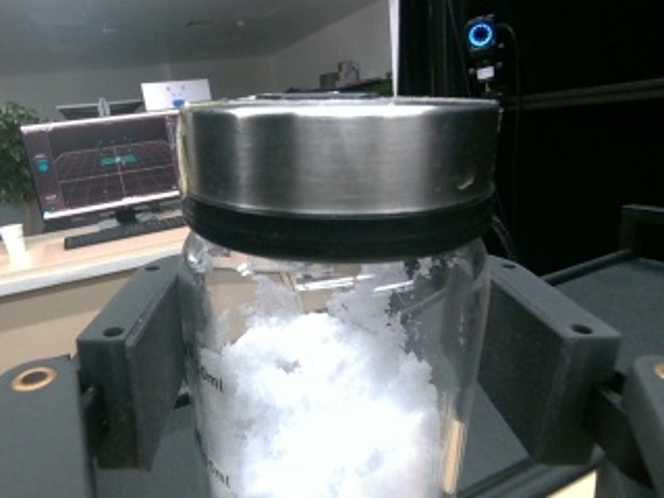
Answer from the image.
### Depth to pixel (306,461), please. A rough figure will do. Write numbers in words.
Seven centimetres

### Please tell me the depth of pixel (310,225) as seen from the camera. A rough figure will do. Write numbers in words.
Six centimetres

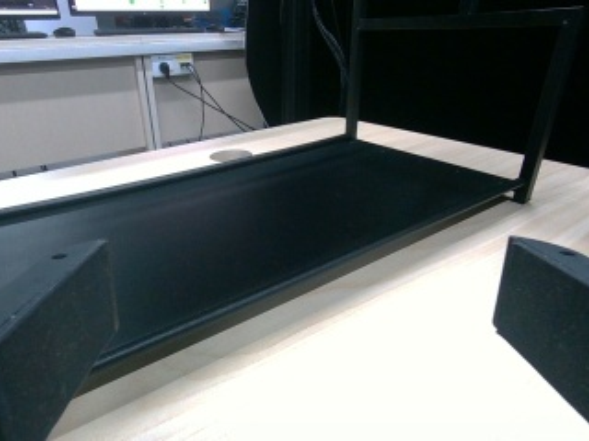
### Depth to pixel (507,223), please. A rough figure will do. Write numbers in words.
Twenty-three centimetres

### Please tell me the depth of pixel (70,237) as seen from the camera. A rough figure will do. Write numbers in words.
Nineteen centimetres

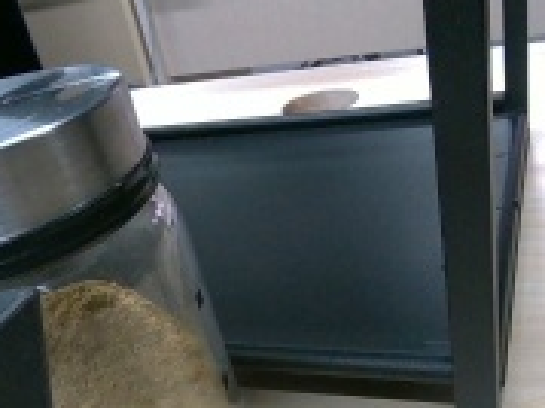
### Depth to pixel (455,193), please. A rough figure will do. Write numbers in words.
Ten centimetres

### Please tell me the depth of pixel (153,284) as seen from the camera. A rough figure will do. Write numbers in words.
Nine centimetres

